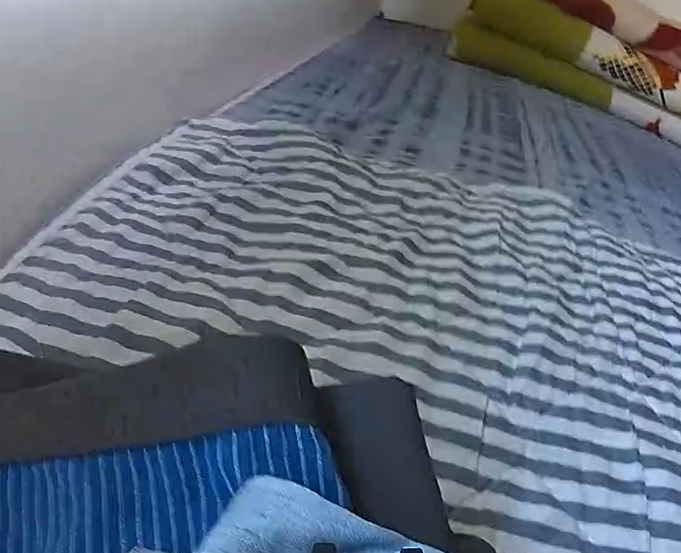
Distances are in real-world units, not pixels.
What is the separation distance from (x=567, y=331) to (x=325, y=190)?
9.33 inches

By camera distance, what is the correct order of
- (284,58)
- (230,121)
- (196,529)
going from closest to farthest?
(196,529) → (230,121) → (284,58)

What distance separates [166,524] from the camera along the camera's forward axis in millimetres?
124

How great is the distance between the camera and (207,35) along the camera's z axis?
23.55 inches

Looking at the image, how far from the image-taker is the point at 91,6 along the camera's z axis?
1.311 feet

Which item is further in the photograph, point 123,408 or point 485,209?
point 485,209

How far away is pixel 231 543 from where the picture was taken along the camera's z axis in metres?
0.11

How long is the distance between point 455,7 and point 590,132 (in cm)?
77.9

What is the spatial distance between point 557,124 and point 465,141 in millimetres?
286

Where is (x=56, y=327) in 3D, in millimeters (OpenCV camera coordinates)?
(-178, 23, 317)

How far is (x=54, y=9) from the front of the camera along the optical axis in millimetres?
359

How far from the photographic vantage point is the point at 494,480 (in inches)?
10.52

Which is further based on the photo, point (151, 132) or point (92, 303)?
point (151, 132)

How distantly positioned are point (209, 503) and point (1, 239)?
35.1cm

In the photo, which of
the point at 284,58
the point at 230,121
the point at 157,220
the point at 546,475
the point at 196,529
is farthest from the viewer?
the point at 284,58

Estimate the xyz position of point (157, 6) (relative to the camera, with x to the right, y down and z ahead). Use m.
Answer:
(-0.178, -0.278, 0.486)

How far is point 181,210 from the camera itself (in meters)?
0.44

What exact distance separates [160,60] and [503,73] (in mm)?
817

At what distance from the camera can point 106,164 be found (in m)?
0.49

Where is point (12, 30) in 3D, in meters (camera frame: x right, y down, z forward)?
(-0.234, -0.196, 0.327)

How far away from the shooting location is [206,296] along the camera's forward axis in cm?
35.8

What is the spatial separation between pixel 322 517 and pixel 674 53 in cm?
124.0
